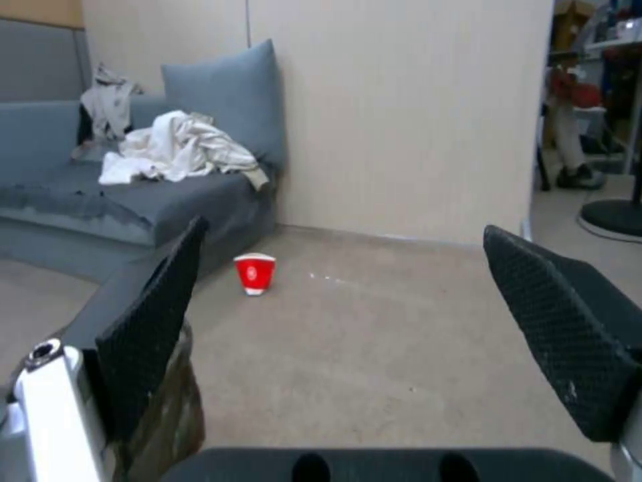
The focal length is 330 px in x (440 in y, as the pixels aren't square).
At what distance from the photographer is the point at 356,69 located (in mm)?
1477

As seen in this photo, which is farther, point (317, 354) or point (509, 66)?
point (509, 66)

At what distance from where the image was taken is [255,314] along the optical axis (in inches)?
43.58

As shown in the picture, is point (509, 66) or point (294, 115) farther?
point (294, 115)

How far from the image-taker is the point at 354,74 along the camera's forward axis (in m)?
1.484

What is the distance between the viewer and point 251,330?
1035 mm

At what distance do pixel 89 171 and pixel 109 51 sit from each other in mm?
814

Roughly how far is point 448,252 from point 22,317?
1649 millimetres

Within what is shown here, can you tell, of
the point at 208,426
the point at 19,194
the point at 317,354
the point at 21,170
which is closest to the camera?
the point at 208,426

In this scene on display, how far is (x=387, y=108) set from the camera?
1.463 meters

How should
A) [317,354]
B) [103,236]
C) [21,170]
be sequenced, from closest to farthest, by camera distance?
[317,354] → [103,236] → [21,170]

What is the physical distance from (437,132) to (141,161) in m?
1.287

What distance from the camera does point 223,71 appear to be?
154.6 cm

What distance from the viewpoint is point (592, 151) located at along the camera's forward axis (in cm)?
279.1

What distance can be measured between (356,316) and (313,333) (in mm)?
152

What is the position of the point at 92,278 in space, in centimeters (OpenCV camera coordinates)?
(-95.6, 11.2, 135.7)

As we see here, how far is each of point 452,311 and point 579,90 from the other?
151.4cm

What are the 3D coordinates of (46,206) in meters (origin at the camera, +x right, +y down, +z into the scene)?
(-1.129, -0.111, 1.332)

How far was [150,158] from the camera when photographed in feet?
4.711

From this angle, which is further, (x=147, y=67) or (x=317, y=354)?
(x=147, y=67)

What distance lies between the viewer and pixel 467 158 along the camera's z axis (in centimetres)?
138.4

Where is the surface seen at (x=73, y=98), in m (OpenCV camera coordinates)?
(-1.570, -0.685, 2.051)

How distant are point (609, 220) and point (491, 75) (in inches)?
32.08
